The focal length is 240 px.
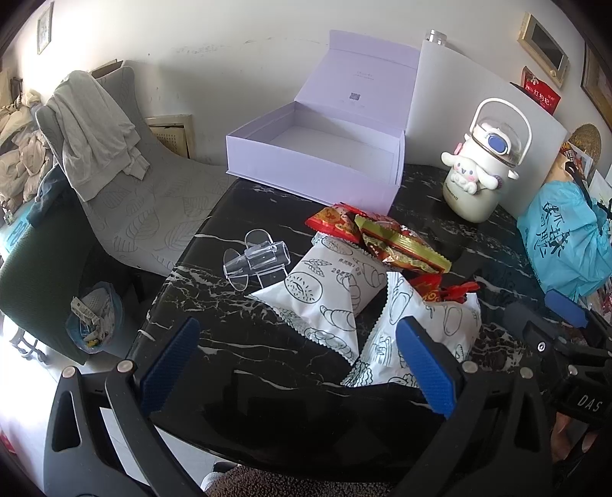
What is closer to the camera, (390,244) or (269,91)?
(390,244)

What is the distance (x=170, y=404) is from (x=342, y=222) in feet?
0.695

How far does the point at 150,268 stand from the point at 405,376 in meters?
0.653

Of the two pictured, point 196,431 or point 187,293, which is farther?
point 187,293

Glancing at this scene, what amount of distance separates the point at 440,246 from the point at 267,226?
21.4 centimetres

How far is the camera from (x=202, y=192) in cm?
71.5

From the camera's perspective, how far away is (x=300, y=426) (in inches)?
5.13

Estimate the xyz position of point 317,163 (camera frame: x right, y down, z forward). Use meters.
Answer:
(0.021, -0.090, 0.248)

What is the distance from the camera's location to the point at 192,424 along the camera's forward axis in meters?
0.120

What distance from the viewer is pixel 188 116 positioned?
728mm

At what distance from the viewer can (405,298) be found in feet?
0.456

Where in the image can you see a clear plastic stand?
[256,260]

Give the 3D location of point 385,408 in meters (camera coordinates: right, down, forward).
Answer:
(0.067, 0.126, 0.140)

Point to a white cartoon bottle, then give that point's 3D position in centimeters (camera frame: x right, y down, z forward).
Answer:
(482, 164), at (24.5, -10.7, 22.9)

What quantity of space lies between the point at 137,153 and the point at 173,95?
268 mm

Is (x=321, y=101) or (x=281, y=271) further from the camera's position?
(x=321, y=101)

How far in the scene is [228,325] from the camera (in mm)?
177

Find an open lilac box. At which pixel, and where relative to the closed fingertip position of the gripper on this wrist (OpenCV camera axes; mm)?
[318, 161], offset (21, -127, 115)

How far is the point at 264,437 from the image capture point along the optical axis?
0.401 ft

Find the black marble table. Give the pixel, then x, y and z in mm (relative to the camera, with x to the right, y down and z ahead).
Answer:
[237,344], at (-48, 78, 168)

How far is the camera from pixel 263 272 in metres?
0.205
